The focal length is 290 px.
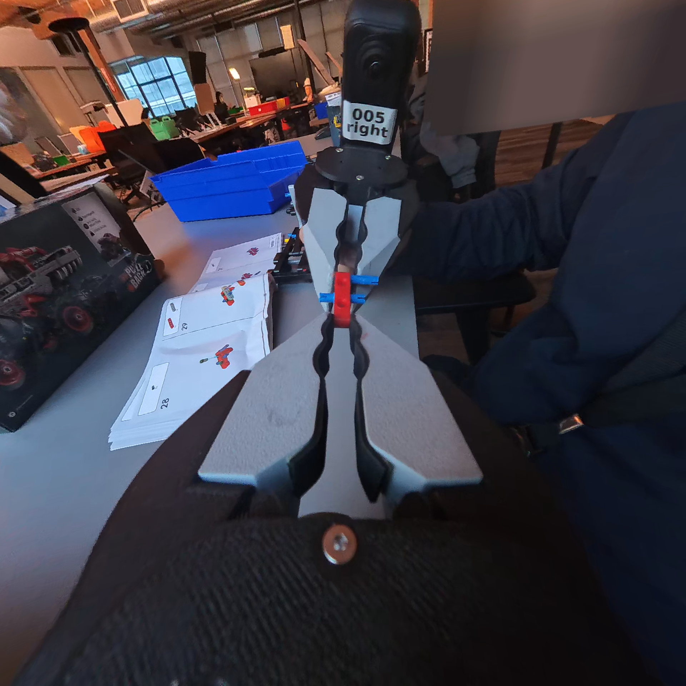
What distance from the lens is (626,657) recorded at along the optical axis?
0.041 meters

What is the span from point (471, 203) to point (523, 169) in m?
2.978

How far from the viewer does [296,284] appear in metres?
0.370

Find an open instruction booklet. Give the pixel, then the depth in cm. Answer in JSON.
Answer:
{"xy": [208, 341], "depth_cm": 29.6}

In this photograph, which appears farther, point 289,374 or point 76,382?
point 76,382

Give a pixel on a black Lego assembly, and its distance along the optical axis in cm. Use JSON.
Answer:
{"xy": [293, 259], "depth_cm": 39.4}

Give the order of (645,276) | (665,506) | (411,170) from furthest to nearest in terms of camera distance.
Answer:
(411,170) > (645,276) > (665,506)

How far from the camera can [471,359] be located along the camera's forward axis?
1.759ft

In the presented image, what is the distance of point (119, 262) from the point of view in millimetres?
386

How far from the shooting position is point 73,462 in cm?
22.6

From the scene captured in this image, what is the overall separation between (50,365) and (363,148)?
0.371 m

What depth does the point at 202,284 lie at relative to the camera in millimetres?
413

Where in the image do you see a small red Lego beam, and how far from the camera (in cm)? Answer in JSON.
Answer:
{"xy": [341, 297], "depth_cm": 14.6}

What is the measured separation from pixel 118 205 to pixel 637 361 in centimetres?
57.4

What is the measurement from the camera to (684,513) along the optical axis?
129 millimetres

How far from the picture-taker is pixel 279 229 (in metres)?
0.538

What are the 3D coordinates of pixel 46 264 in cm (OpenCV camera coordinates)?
(-31.0, -8.2, 30.1)

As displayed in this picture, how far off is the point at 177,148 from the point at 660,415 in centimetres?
330.1

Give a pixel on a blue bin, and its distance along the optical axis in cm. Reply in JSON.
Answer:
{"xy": [230, 185], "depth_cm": 59.4}

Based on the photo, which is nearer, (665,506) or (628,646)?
(628,646)

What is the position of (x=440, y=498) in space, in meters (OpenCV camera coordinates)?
(0.020, 0.033, 0.060)
